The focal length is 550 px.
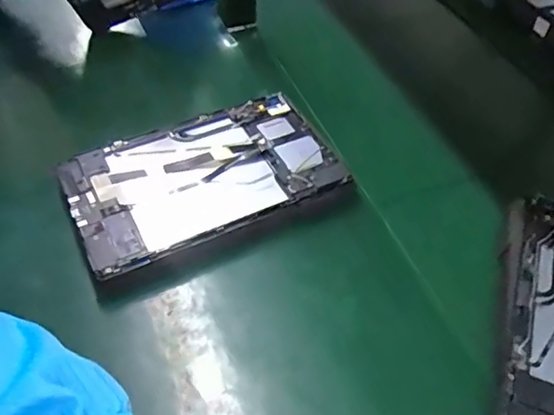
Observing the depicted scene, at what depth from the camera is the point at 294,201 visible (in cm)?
49.3

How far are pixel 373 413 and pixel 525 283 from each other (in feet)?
0.535

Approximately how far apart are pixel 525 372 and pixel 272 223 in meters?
0.229

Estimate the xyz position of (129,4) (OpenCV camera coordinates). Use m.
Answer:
(-0.187, -0.259, 0.697)

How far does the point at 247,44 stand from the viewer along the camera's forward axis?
0.720 m

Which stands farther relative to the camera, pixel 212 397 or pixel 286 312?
pixel 286 312

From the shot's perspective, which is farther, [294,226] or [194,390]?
[294,226]

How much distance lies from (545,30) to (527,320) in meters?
0.516

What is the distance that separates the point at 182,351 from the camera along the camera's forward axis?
420 mm

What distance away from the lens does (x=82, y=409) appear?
0.978 ft

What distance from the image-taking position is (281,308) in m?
0.447

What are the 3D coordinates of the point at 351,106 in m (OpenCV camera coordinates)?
(0.108, -0.145, 0.791)

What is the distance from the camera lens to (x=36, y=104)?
29.76 inches

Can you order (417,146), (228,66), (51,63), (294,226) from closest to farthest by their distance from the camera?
1. (294,226)
2. (51,63)
3. (228,66)
4. (417,146)

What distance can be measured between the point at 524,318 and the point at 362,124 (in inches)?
16.98

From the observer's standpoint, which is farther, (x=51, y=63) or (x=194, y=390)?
(x=51, y=63)

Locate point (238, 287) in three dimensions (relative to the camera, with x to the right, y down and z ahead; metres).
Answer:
(-0.032, 0.067, 0.457)

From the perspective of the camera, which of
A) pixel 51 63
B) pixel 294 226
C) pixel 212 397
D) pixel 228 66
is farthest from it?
pixel 228 66

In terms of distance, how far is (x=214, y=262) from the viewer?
472mm

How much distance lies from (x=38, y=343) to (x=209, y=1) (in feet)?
1.923

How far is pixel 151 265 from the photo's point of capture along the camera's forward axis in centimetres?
45.1

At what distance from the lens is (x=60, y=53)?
2.310 feet

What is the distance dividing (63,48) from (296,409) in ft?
1.794
